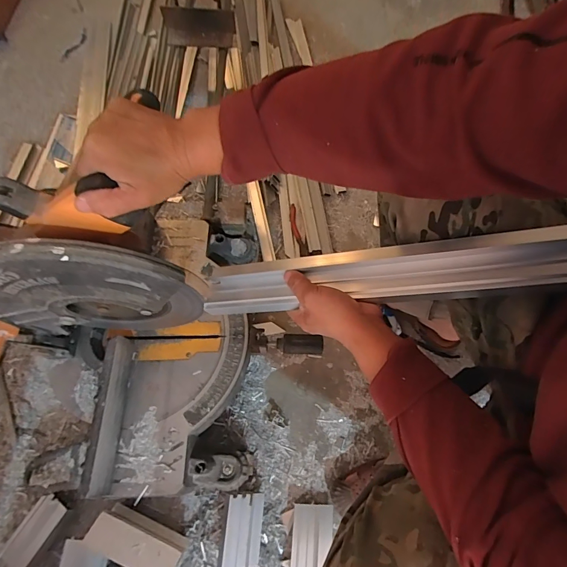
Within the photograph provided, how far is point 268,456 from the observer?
26.83 inches

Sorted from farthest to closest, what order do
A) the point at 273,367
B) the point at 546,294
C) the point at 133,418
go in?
the point at 273,367, the point at 133,418, the point at 546,294

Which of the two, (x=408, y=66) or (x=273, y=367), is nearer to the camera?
(x=408, y=66)

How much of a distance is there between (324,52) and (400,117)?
108.7cm

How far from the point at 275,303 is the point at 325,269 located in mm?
75

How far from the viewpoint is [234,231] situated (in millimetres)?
801

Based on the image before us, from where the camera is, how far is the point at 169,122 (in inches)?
14.35

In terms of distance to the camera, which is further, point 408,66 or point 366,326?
point 366,326

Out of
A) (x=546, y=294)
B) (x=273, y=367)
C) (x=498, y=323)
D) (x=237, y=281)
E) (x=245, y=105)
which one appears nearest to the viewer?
(x=245, y=105)

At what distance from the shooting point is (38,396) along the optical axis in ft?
2.427

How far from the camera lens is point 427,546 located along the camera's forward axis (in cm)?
27.8

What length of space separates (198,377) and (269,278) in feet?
0.832

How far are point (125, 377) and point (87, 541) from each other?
238mm

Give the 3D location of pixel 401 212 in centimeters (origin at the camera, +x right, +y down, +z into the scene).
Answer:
(13.1, -7.8, 39.0)

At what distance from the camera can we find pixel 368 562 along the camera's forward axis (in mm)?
273

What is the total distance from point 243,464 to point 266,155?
0.518m

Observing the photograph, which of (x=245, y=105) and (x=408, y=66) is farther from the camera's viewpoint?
(x=245, y=105)

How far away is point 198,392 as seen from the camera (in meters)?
0.606

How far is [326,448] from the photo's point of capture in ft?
2.256

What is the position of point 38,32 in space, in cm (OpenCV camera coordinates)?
(-71.7, -74.3, 118.1)

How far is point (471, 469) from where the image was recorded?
27.7 centimetres

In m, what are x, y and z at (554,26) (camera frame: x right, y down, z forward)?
(0.151, -0.143, 0.191)

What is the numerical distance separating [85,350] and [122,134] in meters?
0.404
